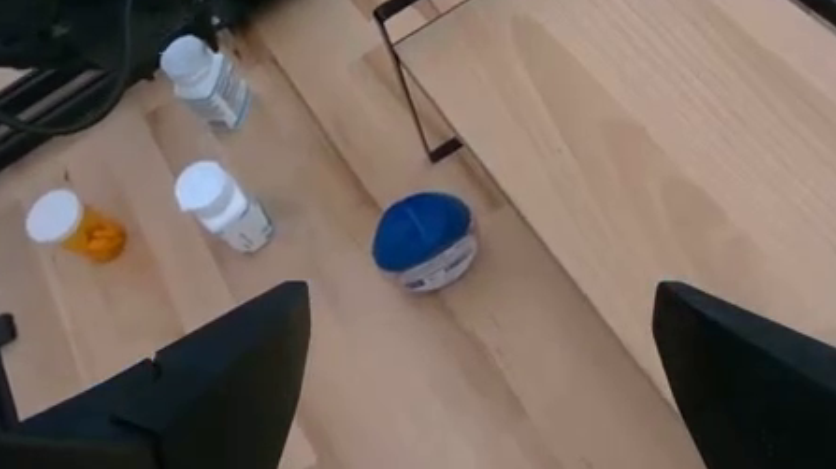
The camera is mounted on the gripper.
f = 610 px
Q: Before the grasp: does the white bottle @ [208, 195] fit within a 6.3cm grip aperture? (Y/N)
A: Y
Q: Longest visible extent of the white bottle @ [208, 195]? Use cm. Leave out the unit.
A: 8.8
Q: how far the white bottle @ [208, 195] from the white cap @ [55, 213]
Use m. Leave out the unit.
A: 0.145
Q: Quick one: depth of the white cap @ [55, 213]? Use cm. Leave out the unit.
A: 47.9
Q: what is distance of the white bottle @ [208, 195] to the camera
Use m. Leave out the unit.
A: 0.436
